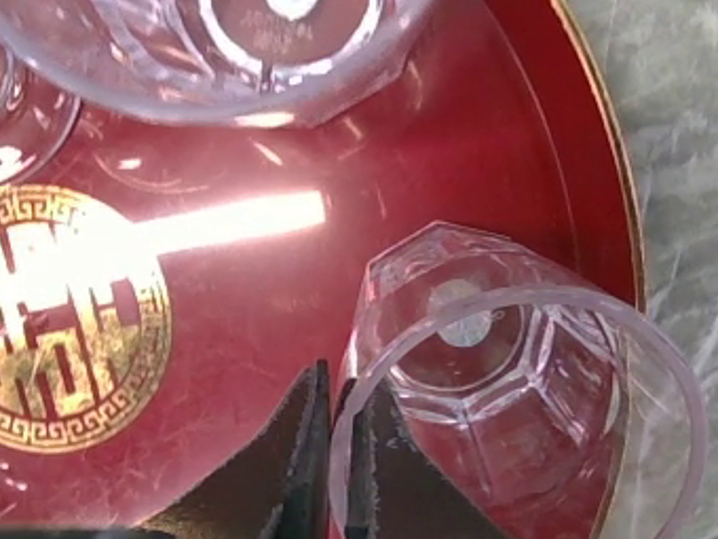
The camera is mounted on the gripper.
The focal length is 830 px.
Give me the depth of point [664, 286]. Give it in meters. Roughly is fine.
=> In camera coordinates, point [664, 286] has a depth of 0.21 m.
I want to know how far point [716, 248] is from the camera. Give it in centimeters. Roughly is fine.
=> From where the picture was taken, point [716, 248] is about 21 cm away.
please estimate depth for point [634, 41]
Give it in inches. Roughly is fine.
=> Relative to the camera, point [634, 41] sits at a depth of 8 in.
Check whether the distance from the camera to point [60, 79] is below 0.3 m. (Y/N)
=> Y
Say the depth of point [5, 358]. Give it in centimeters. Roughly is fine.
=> Point [5, 358] is at a depth of 22 cm.
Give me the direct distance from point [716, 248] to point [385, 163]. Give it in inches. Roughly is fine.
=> Straight-line distance, point [716, 248] to point [385, 163]: 3 in.
